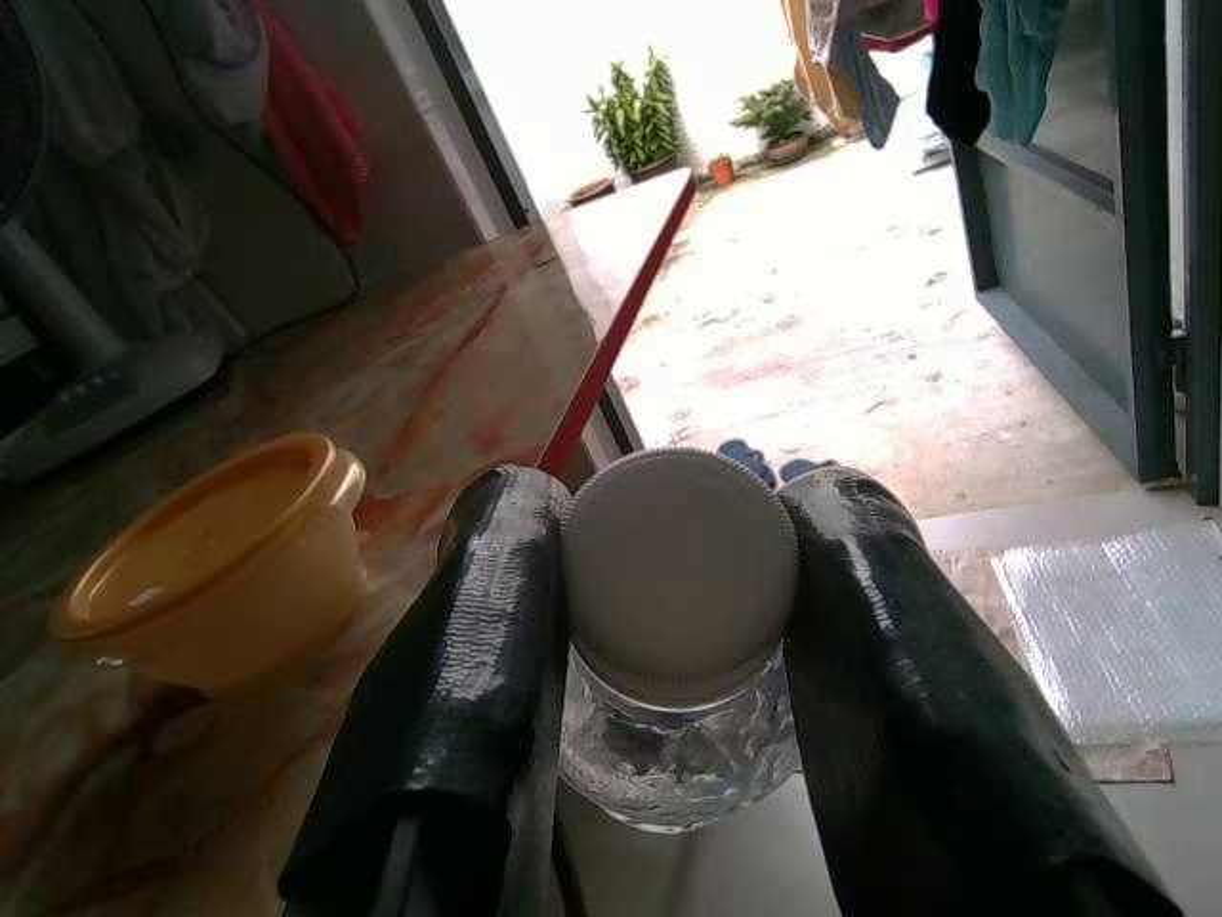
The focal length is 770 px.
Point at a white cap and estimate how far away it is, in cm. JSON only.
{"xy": [680, 545], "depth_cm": 8.6}
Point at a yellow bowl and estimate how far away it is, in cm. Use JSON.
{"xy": [235, 577], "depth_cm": 27.6}
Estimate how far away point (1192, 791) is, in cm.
78.7
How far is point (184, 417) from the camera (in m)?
0.800
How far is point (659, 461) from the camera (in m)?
0.091
